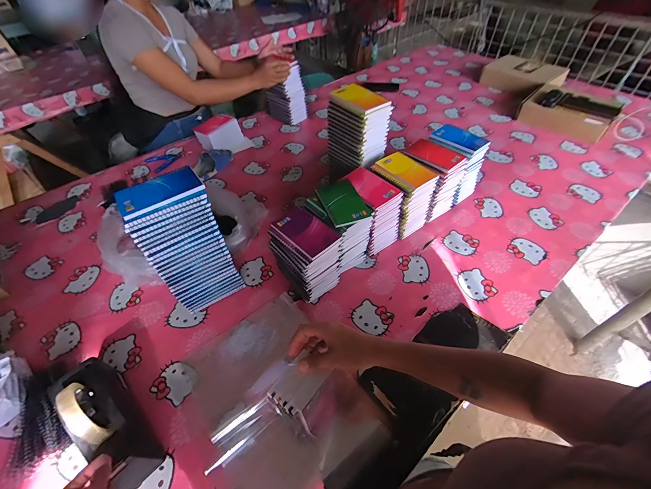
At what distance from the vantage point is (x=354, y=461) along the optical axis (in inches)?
19.43

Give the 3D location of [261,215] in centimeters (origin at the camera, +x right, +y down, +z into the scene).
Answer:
(-17.8, -8.0, 84.3)

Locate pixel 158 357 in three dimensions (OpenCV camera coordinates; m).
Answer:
(-0.341, 0.231, 0.620)

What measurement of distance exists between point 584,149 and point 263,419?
1346 mm

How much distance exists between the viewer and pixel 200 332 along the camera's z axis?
65.2cm

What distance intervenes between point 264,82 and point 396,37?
1.635 meters

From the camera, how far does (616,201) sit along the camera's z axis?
2.997 ft

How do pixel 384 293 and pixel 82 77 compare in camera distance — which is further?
pixel 82 77

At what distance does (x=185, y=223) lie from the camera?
0.539 m

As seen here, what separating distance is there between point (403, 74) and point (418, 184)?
1099 mm

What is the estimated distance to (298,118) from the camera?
4.046 ft

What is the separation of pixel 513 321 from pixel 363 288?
32.0cm

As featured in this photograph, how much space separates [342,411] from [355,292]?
24.8 centimetres

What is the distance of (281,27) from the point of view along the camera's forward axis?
7.347 feet

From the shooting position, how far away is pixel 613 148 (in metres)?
1.131

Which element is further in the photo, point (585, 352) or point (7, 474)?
point (585, 352)

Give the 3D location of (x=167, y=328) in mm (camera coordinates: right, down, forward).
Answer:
(-345, 183, 662)

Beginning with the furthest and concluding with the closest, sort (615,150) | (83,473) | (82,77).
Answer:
1. (82,77)
2. (615,150)
3. (83,473)

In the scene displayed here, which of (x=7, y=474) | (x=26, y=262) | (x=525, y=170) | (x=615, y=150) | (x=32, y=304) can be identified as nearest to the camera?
(x=7, y=474)

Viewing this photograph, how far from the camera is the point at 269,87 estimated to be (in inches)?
43.63

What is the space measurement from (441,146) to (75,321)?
3.232 feet

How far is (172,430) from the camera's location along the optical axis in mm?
531

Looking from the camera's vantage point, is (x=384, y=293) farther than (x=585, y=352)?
No
